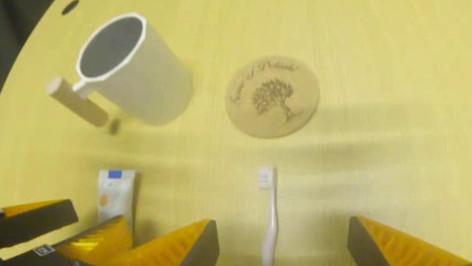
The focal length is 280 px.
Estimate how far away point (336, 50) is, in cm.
25.4
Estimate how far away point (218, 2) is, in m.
0.315
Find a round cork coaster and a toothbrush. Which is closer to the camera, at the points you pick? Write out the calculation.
Round cork coaster: pixel (279, 111), depth ≈ 24.2 cm
Toothbrush: pixel (268, 176), depth ≈ 21.2 cm
Compare the depths: 21.2 < 24.2
Answer: toothbrush
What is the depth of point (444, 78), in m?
0.223
